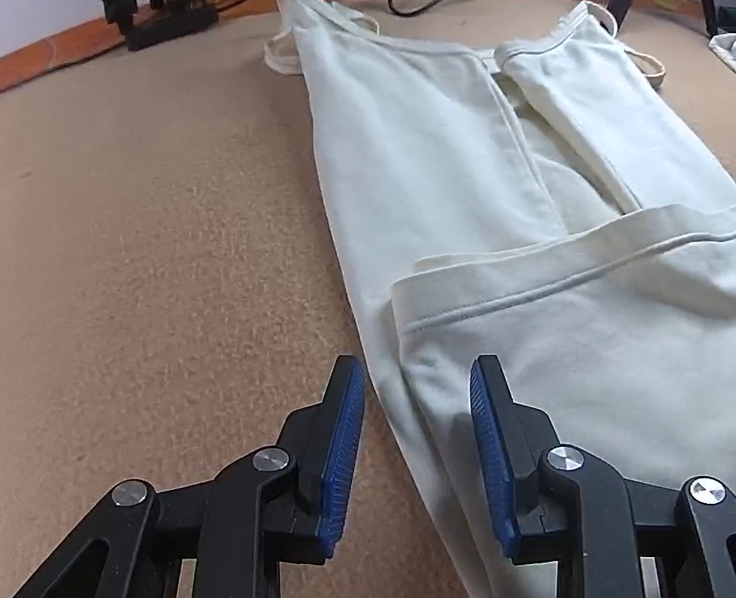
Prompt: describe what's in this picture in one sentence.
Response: a black two-fingered gripper with blue pads is held over a pale, off-white garment with thin straps, partly folded on a tan, fuzzy surface.

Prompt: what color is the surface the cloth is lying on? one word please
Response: tan

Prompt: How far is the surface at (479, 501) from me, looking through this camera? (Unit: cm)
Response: 11.7 cm

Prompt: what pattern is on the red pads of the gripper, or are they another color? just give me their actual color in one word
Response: blue

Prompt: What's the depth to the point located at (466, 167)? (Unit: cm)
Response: 18.9 cm

